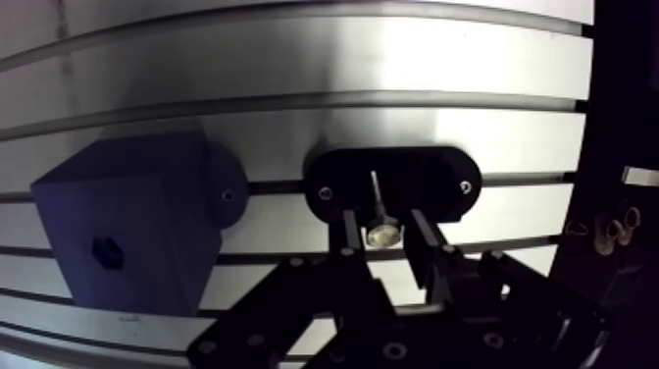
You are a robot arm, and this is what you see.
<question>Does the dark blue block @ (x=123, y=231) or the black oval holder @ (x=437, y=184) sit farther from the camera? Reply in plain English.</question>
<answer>Of the dark blue block @ (x=123, y=231) and the black oval holder @ (x=437, y=184), the more remote from the camera is the black oval holder.</answer>
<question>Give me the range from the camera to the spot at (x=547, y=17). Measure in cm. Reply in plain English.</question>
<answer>In this image, the depth of the spot at (x=547, y=17) is roughly 17.9 centimeters.</answer>
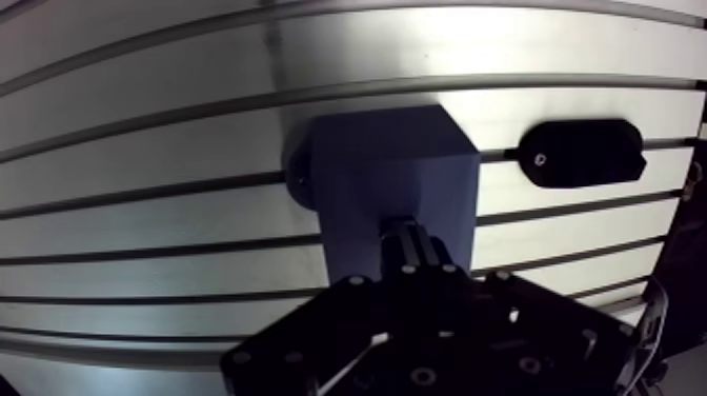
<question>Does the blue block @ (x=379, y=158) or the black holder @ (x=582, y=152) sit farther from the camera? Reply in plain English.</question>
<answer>Of the blue block @ (x=379, y=158) and the black holder @ (x=582, y=152), the more remote from the camera is the black holder.</answer>
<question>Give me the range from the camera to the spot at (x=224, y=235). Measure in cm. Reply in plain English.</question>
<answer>In this image, the depth of the spot at (x=224, y=235) is roughly 27.2 centimeters.</answer>
